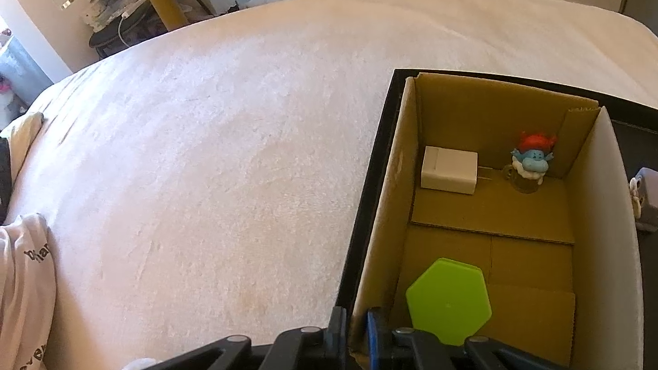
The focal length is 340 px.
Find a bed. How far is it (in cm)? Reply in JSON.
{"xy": [204, 149], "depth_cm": 38.3}
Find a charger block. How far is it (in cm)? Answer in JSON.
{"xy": [450, 170], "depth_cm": 27.0}
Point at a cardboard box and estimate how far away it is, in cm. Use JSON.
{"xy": [607, 249], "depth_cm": 17.9}
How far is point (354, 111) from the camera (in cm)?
36.3
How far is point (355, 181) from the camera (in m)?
0.316
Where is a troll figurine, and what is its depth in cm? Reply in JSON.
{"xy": [531, 163], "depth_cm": 24.1}
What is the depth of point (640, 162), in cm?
27.0
